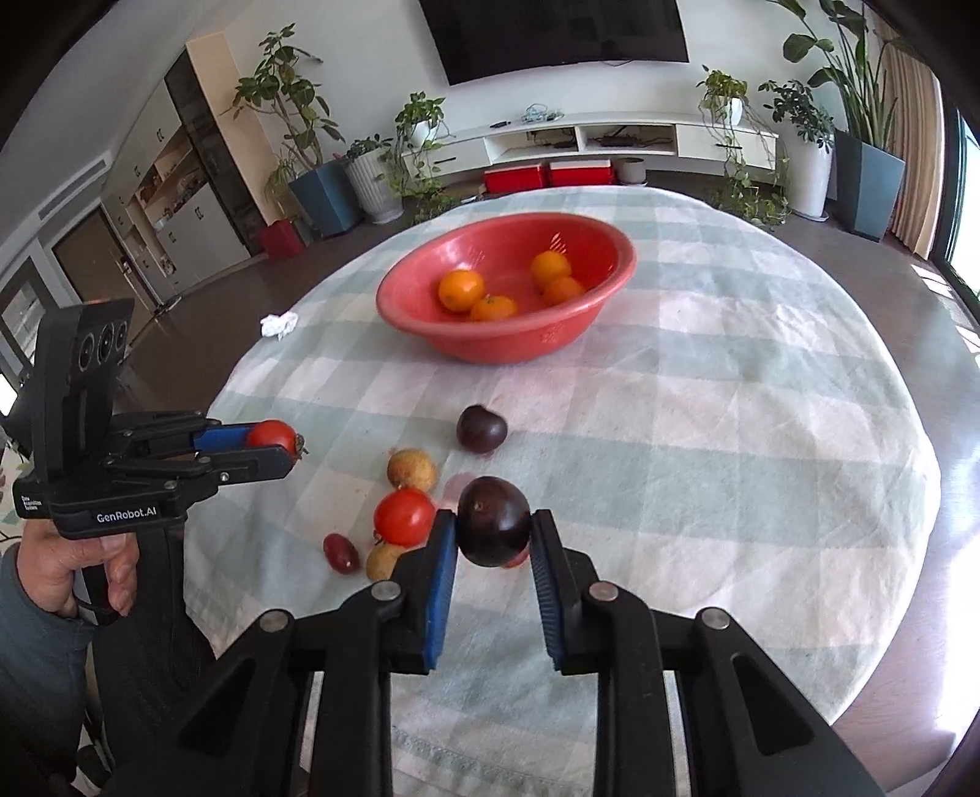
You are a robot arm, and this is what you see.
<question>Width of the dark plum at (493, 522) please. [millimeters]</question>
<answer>23 mm</answer>
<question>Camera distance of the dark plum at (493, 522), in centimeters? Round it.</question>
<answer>11 cm</answer>
